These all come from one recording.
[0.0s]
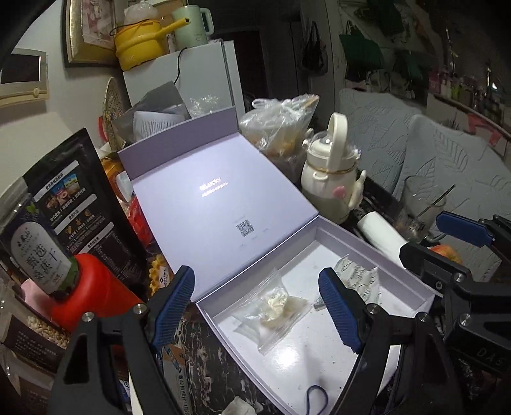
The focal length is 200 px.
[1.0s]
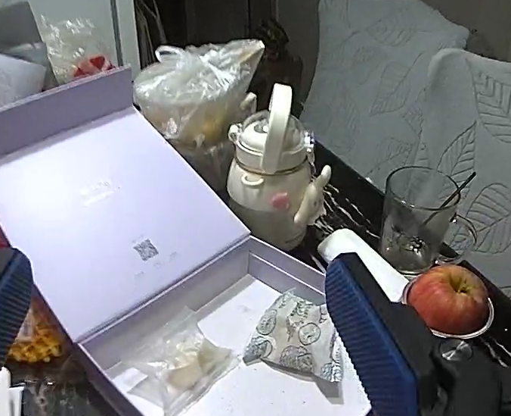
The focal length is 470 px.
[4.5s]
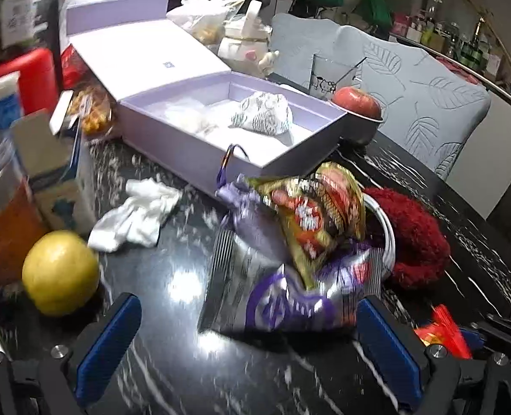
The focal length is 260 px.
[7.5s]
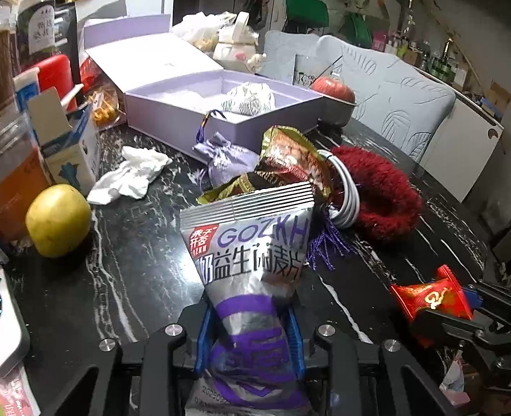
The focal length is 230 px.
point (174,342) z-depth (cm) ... 6.5
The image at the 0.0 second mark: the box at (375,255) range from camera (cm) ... 22.9
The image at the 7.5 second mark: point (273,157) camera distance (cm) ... 15.0
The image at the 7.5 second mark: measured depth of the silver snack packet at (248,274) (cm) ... 7.3
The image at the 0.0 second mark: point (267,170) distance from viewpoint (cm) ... 31.9
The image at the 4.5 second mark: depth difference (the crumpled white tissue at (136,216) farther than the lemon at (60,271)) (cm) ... 8.2
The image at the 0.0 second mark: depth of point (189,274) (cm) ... 10.8
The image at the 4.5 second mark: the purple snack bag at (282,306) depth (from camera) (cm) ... 14.3
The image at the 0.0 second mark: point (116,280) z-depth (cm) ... 17.7
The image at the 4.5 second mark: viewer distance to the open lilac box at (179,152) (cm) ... 25.2
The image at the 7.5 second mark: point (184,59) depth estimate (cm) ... 35.9
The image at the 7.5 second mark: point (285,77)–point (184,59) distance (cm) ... 63.7
